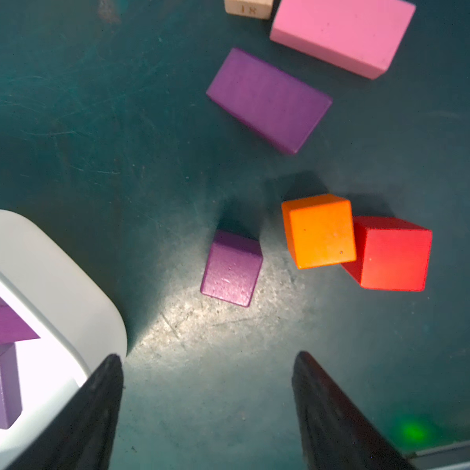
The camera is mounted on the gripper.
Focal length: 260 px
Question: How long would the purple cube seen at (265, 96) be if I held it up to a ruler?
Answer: 62mm.

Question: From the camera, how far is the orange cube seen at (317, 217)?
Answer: 132mm.

